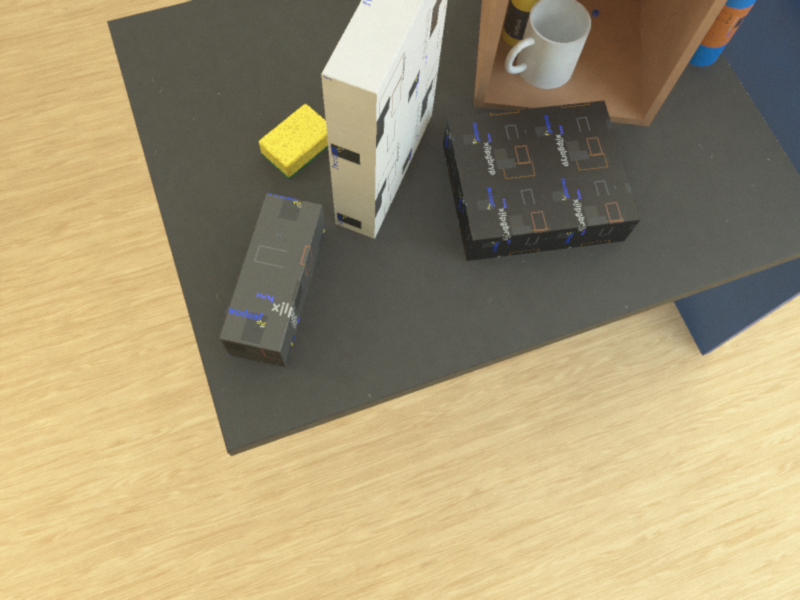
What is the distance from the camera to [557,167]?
91.0 cm

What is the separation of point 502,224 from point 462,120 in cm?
15.6

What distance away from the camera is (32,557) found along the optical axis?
1365mm

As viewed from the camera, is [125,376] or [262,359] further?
[125,376]

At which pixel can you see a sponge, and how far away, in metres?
[295, 141], 0.943 metres

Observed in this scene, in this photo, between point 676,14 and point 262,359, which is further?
point 676,14

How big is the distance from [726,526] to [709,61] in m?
0.92

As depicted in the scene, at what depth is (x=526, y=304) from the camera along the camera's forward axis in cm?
91.0

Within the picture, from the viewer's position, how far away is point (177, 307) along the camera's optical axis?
1556 mm

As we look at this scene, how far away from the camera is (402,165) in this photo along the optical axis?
3.045 ft

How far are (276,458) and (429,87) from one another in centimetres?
85.3

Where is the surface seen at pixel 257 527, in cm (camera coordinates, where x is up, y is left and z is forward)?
(-44.5, 27.9, 140.1)

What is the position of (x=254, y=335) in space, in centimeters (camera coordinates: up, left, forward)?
(-4.0, 16.5, 81.2)

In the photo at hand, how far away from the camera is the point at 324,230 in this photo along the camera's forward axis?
3.063 feet

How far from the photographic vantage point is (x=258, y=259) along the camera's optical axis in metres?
0.85

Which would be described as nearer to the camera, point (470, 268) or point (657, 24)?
point (470, 268)

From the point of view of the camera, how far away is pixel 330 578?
137.3 centimetres

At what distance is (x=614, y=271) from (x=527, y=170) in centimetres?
17.5
